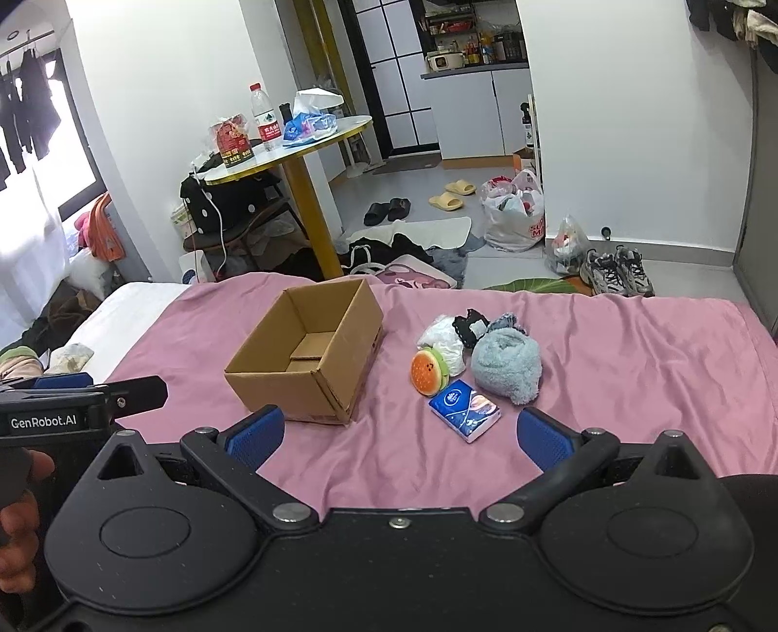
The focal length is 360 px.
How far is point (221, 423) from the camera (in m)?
0.486
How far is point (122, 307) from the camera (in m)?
0.955
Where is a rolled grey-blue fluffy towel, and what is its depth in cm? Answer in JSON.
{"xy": [508, 367], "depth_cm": 38.0}
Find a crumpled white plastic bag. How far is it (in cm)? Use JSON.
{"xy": [445, 340], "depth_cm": 48.7}
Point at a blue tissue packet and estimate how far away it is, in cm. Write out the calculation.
Pixel: (465, 411)
Endpoints: (449, 426), (478, 393)
Size in pixels = sqrt((478 - 449)^2 + (426 - 393)^2) = 44 px
Physical size: about 5.1 cm
Depth = focal length * physical size / size in pixels = 360 * 5.1 / 44 = 41.7 cm
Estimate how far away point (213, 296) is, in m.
0.786
